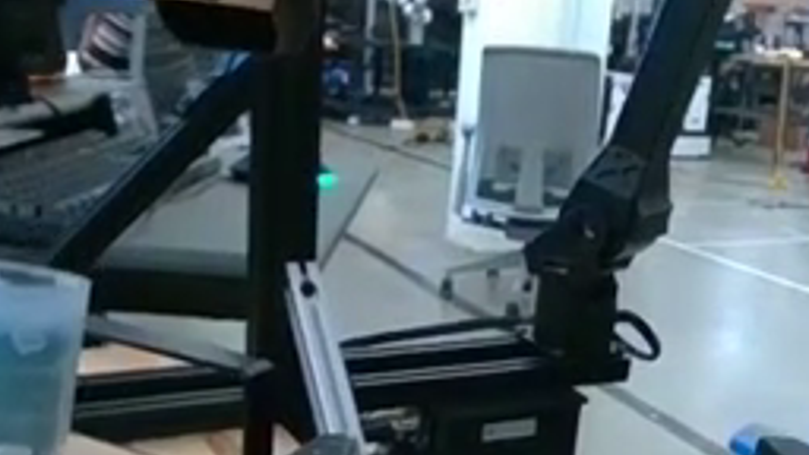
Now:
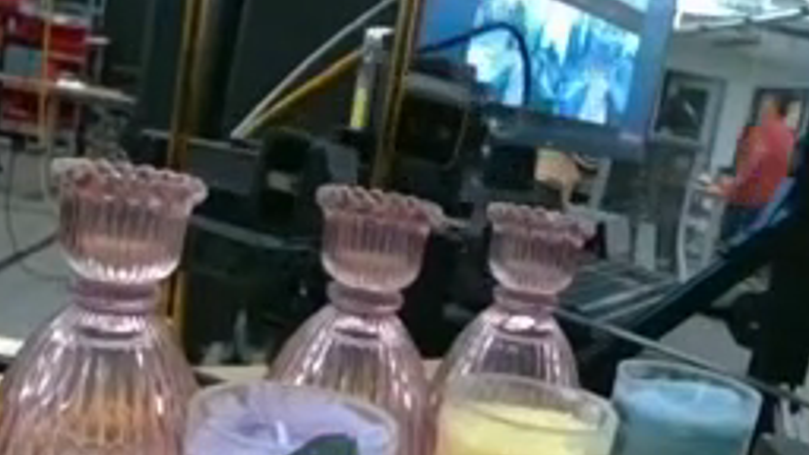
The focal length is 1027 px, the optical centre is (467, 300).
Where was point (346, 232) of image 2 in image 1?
moved
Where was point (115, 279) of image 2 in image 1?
moved
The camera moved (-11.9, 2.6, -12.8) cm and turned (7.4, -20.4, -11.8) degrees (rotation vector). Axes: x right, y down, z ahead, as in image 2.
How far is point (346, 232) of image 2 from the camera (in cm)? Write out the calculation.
Same point in image 1: it moved, so can't triangulate
Estimated depth: about 33.4 cm
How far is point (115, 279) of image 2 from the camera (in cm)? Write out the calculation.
Same point in image 1: it moved, so can't triangulate
Estimated depth: about 26.9 cm
